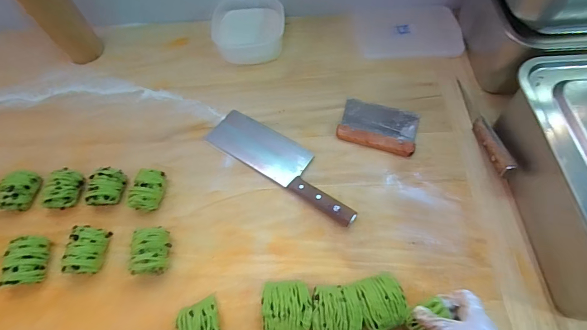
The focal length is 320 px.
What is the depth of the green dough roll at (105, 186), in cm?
57.7
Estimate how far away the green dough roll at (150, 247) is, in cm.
51.7
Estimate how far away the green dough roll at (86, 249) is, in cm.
52.4
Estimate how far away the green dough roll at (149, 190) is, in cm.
57.1
